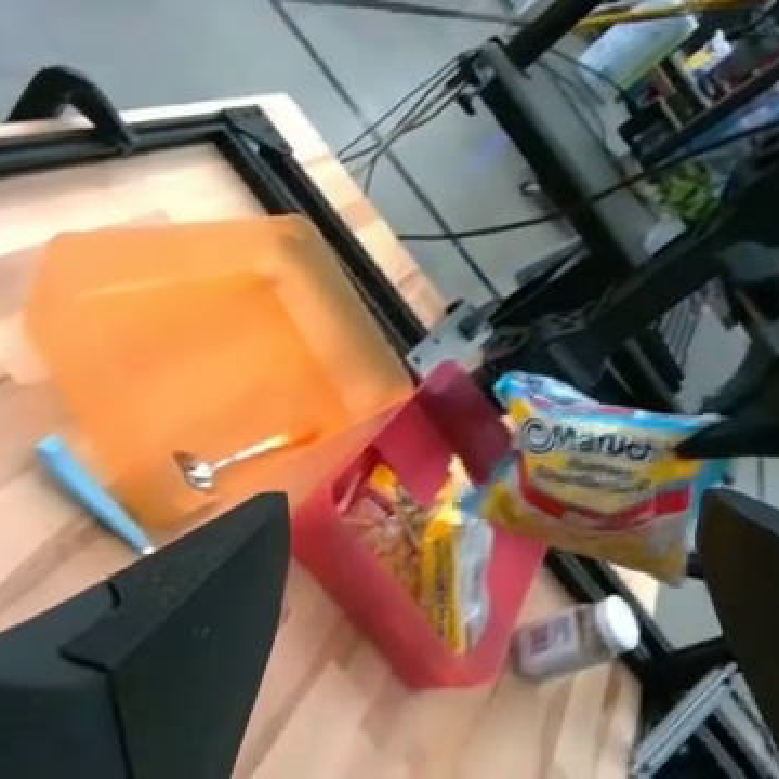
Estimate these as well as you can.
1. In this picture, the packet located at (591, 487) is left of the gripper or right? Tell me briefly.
With the gripper as reference, the packet located at (591, 487) sits to the right.
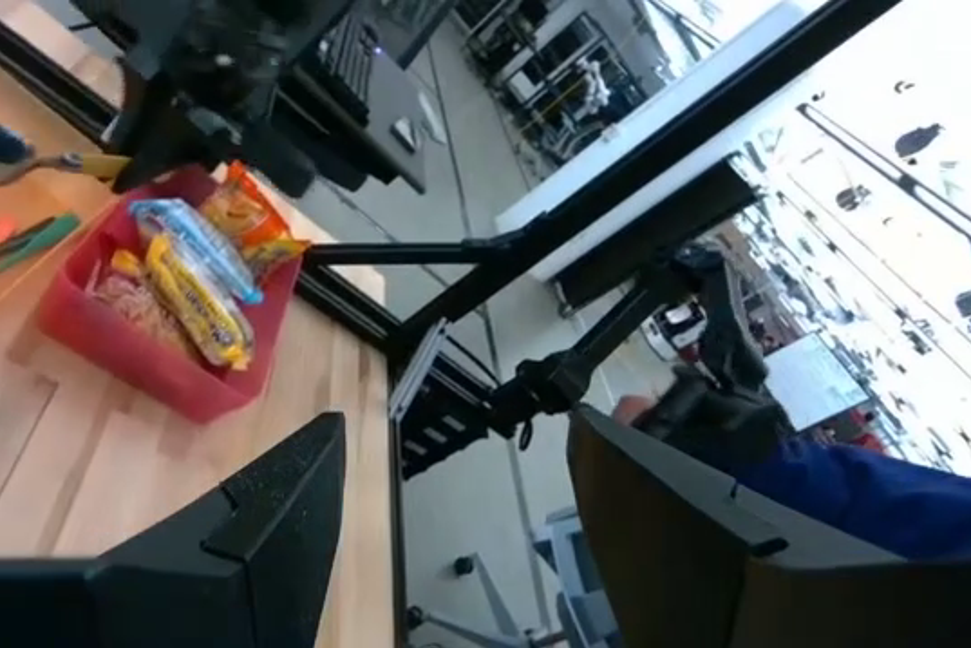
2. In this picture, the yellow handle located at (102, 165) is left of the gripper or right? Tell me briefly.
With the gripper as reference, the yellow handle located at (102, 165) sits to the left.
